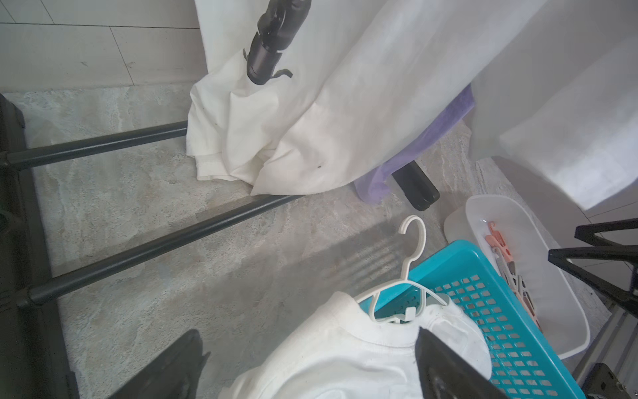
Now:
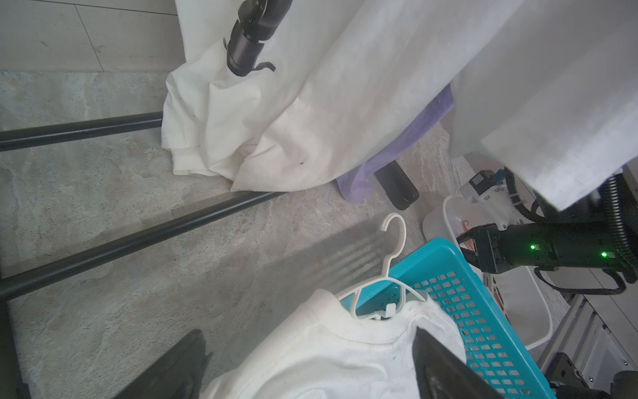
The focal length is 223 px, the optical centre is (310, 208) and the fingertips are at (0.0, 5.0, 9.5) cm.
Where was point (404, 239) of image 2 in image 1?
[424, 241]
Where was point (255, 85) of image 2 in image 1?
[273, 92]
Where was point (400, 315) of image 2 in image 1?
[420, 319]
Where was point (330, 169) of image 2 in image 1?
[348, 171]
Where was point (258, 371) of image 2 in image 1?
[280, 369]
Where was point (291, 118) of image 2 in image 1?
[308, 123]
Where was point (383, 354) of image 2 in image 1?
[403, 358]
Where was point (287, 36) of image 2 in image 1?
[304, 44]
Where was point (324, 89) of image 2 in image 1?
[341, 94]
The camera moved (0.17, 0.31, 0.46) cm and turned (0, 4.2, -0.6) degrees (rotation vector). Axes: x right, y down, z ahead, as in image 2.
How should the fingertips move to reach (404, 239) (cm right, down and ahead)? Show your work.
Match in image 1: (424, 241)
Lens distortion: small
Corrected for the turn = (424, 241) rotated by (0, -4.2, 0.6) degrees = (404, 241)
Shift in y = 241 - 239 = 2 px, too small to triangulate
Depth ≈ 24.2 cm
Right of the camera ≈ 10.2 cm
Down from the camera ≈ 3.1 cm
Offset = (right, down, depth) - fingertips = (10.2, 3.1, 24.2) - (0.0, 5.0, 9.5) = (10.2, -1.9, 14.7) cm
Between the fingers? no
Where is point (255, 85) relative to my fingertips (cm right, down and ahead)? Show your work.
Match in image 1: (273, 92)
Lens distortion: small
Corrected for the turn = (273, 92) rotated by (0, -4.2, 0.6) degrees = (257, 90)
Shift in y = 90 - 85 = 5 px, too small to triangulate
Depth ≈ 26.7 cm
Right of the camera ≈ -6.6 cm
Down from the camera ≈ -13.9 cm
Offset = (right, down, depth) - fingertips = (-6.6, -13.9, 26.7) - (0.0, 5.0, 9.5) = (-6.6, -18.9, 17.2) cm
Between the fingers? no
